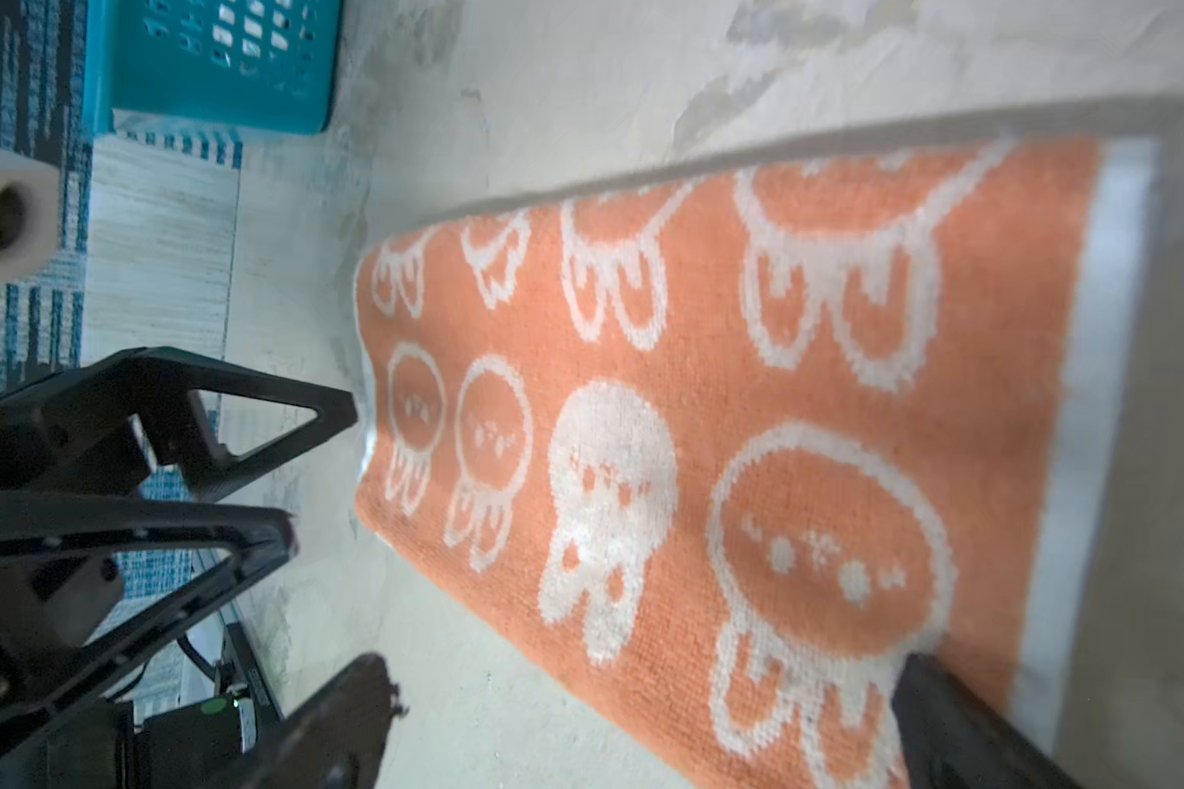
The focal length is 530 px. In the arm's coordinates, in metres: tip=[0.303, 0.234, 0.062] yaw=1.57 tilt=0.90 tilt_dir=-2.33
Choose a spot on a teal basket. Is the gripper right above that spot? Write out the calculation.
Teal basket: pixel (215, 12)
Where the gripper would land: (742, 637)
Gap right in the picture ≈ -0.279 m
Gap up in the picture ≈ 0.260 m
Picture right, in the arm's axes = (cos(yaw), sin(yaw)) = (cos(1.57), sin(1.57)) = (0.001, 1.000)
Picture up, in the arm's axes = (-sin(yaw), cos(yaw)) = (-1.000, 0.001)
Move = gap right × picture right + gap up × picture up = -0.279 × (0.001, 1.000) + 0.260 × (-1.000, 0.001) = (-0.260, -0.279) m
New position = tip + move = (0.303, 0.234) + (-0.260, -0.279) = (0.043, -0.045) m
Distance to move = √((-0.260)² + (-0.279)²) = 0.381 m
Lined up (within 0.02 m)? 0.381 ≥ 0.02, so no
